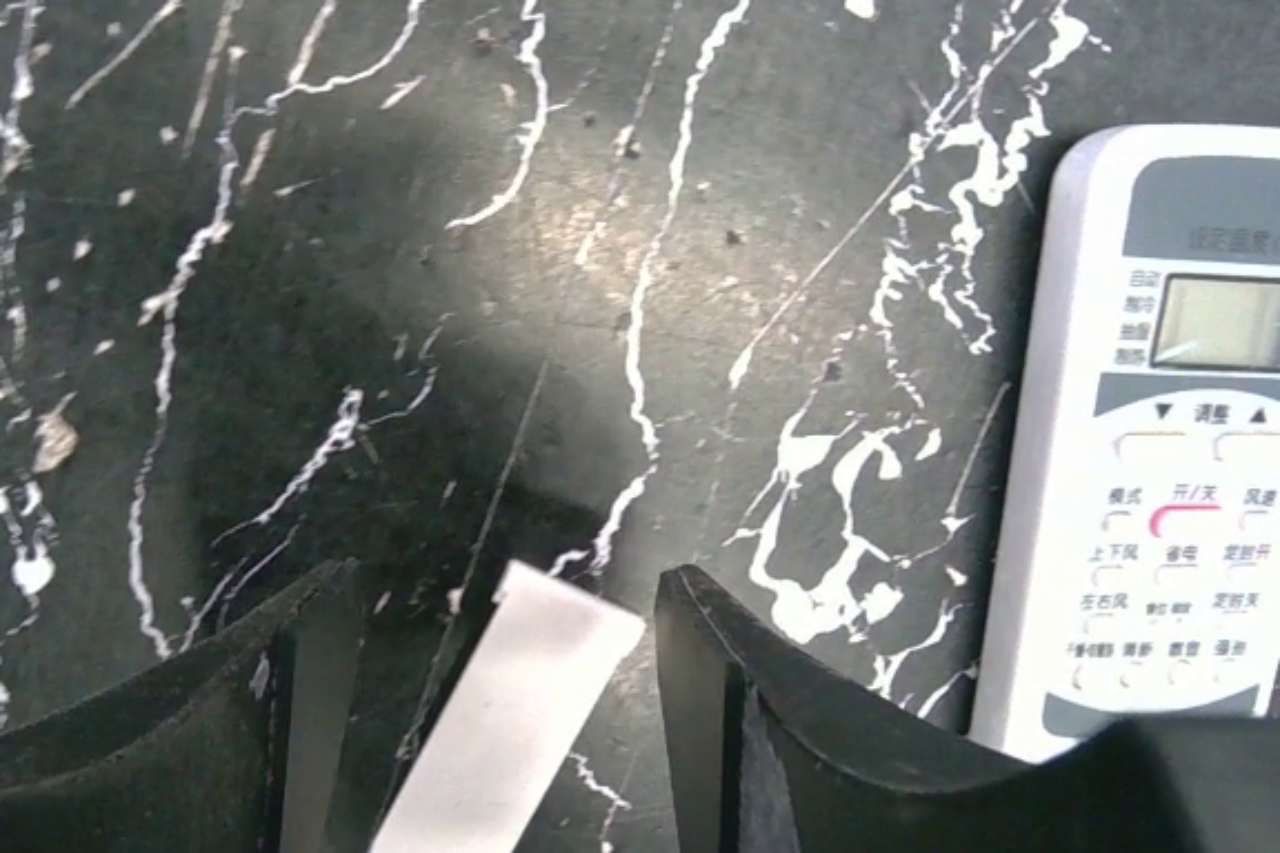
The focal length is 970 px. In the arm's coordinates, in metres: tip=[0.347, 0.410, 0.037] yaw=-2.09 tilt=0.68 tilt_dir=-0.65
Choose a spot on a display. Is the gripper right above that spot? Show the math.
Display: at (1227, 318)
Where the gripper would land: (494, 552)
Gap right in the picture ~ 0.121 m
Gap up in the picture ~ 0.039 m
Picture right, in the arm's axes = (cos(yaw), sin(yaw)) = (cos(-2.09), sin(-2.09)) = (-0.496, -0.868)
Picture up, in the arm's axes = (-sin(yaw), cos(yaw)) = (0.868, -0.496)
Move = gap right * picture right + gap up * picture up = 0.121 * (-0.496, -0.868) + 0.039 * (0.868, -0.496) = (-0.026, -0.124) m
Target = tip + move = (0.347, 0.410) + (-0.026, -0.124) = (0.321, 0.286) m
Distance to move = sqrt((-0.026)**2 + (-0.124)**2) = 0.127 m
Lined up (within 0.02 m)? 0.127 >= 0.02, so no
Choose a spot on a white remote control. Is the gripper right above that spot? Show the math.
White remote control: at (1207, 245)
Where the gripper would land: (494, 552)
Gap right in the picture ~ 0.116 m
Gap up in the picture ~ 0.051 m
Picture right, in the arm's axes = (cos(yaw), sin(yaw)) = (cos(-2.09), sin(-2.09)) = (-0.496, -0.868)
Picture up, in the arm's axes = (-sin(yaw), cos(yaw)) = (0.868, -0.496)
Move = gap right * picture right + gap up * picture up = 0.116 * (-0.496, -0.868) + 0.051 * (0.868, -0.496) = (-0.013, -0.126) m
Target = tip + move = (0.347, 0.410) + (-0.013, -0.126) = (0.334, 0.284) m
Distance to move = sqrt((-0.013)**2 + (-0.126)**2) = 0.127 m
Lined up (within 0.02 m)? 0.127 >= 0.02, so no
